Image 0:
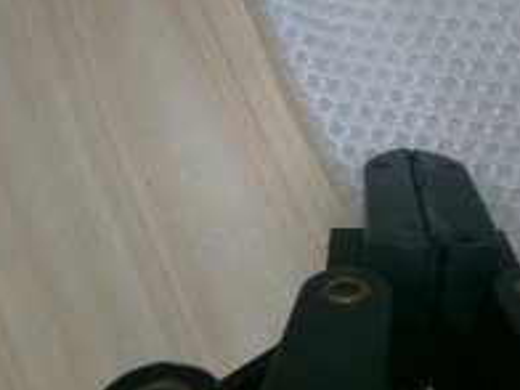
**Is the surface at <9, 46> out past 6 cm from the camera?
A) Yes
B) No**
A) Yes

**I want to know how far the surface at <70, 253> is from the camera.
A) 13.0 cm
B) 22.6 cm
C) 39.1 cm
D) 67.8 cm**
A) 13.0 cm

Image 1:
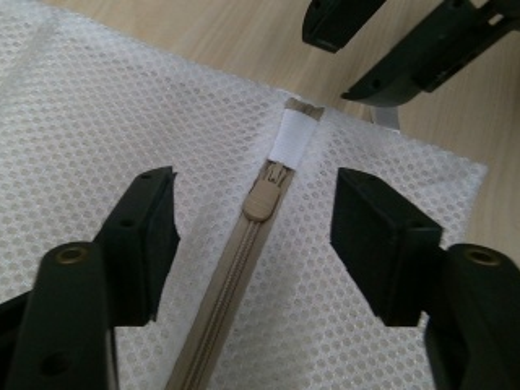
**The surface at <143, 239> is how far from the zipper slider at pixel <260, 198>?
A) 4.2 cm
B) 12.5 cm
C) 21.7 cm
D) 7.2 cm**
D) 7.2 cm

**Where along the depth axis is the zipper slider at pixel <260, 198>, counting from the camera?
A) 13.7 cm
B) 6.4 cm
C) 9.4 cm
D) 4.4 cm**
A) 13.7 cm

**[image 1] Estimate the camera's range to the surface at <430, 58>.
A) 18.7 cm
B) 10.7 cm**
B) 10.7 cm

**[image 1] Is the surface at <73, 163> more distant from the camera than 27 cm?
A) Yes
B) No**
B) No

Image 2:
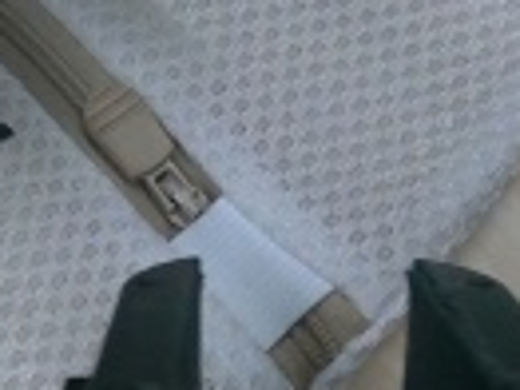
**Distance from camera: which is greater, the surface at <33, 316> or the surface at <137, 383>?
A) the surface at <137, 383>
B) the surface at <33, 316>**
B) the surface at <33, 316>

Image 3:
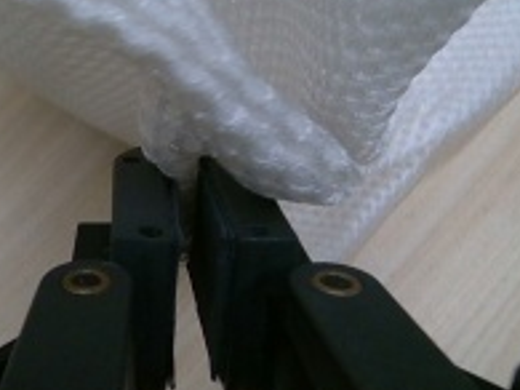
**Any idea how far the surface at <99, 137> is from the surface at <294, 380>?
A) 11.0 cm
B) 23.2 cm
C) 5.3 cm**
A) 11.0 cm

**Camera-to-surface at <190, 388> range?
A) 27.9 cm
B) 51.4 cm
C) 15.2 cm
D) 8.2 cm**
C) 15.2 cm

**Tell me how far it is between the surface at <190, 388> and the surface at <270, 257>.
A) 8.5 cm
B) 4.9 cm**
A) 8.5 cm

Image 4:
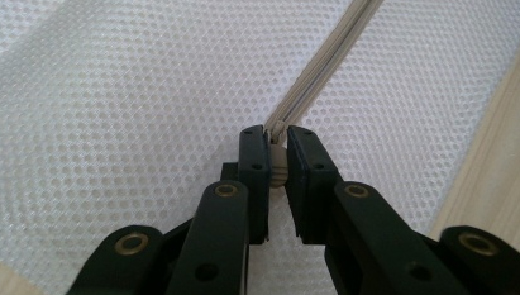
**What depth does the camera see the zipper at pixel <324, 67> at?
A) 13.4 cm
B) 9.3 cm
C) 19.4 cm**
A) 13.4 cm

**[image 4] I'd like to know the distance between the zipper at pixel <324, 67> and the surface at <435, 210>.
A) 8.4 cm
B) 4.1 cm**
A) 8.4 cm

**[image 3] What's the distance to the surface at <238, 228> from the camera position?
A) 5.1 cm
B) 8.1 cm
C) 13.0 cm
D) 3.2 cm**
B) 8.1 cm

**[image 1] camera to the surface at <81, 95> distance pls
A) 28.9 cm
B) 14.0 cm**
B) 14.0 cm

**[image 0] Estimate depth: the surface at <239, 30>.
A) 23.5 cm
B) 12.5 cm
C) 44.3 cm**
B) 12.5 cm

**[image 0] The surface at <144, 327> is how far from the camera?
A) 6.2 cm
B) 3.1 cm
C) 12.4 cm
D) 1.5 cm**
C) 12.4 cm

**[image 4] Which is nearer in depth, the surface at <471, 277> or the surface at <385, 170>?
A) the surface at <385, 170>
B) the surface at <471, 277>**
B) the surface at <471, 277>

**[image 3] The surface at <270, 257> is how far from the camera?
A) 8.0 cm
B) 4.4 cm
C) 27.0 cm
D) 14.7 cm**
A) 8.0 cm

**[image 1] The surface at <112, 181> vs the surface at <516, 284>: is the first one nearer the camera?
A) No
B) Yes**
A) No

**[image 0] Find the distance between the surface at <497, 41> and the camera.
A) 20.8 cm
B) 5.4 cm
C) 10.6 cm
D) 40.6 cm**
C) 10.6 cm

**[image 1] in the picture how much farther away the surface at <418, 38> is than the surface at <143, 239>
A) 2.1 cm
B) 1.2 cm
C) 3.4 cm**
C) 3.4 cm

